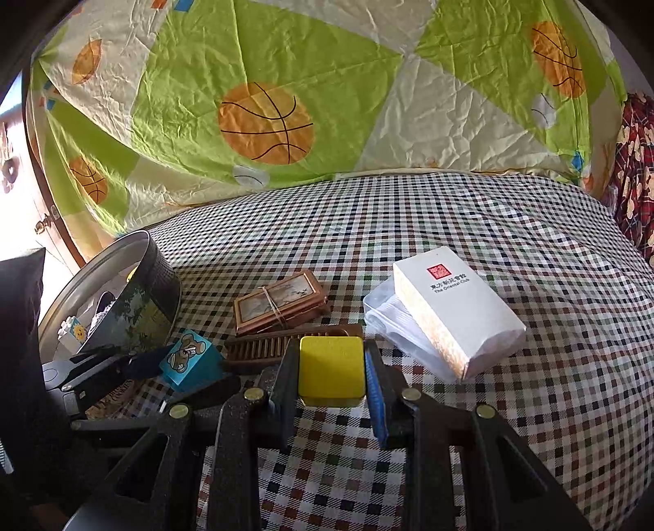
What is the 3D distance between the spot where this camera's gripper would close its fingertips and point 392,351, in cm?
5.0

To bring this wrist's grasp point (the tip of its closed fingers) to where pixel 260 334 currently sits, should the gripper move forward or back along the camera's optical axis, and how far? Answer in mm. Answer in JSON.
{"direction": "forward", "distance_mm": 44}

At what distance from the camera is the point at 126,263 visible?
0.991 feet

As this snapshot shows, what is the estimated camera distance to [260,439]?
0.07 metres

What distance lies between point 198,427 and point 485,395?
0.15 meters

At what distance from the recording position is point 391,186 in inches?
14.27

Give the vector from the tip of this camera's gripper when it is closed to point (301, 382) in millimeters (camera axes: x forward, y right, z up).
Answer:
(-30, -13, -6)

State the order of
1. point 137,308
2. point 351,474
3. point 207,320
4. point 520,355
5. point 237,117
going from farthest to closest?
point 237,117
point 207,320
point 137,308
point 520,355
point 351,474

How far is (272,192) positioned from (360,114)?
0.698 feet

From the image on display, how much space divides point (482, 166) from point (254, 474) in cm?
47.5

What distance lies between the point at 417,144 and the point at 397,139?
34 mm

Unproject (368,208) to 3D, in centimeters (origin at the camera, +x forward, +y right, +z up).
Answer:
(31.7, 5.0, 9.6)

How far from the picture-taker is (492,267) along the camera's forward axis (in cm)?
19.4

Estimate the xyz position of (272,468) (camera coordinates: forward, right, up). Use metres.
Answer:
(0.110, -0.032, -0.106)

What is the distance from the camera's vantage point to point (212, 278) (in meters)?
0.26

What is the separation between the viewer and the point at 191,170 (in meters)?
0.41

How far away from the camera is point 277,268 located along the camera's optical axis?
0.25 metres

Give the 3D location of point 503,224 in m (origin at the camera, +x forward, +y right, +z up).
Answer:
(0.242, 0.207, 0.068)

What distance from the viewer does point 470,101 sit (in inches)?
10.66

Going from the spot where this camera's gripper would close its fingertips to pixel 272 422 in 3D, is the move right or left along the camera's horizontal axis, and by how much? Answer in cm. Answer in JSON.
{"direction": "left", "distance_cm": 1.9}

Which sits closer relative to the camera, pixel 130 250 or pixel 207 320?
pixel 207 320

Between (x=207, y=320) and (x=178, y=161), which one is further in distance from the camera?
(x=178, y=161)

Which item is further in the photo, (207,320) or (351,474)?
(207,320)

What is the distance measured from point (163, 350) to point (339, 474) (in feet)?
0.46

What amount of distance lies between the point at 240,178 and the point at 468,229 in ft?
1.29

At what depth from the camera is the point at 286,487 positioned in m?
0.10

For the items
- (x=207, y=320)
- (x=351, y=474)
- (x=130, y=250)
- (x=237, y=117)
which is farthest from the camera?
(x=237, y=117)
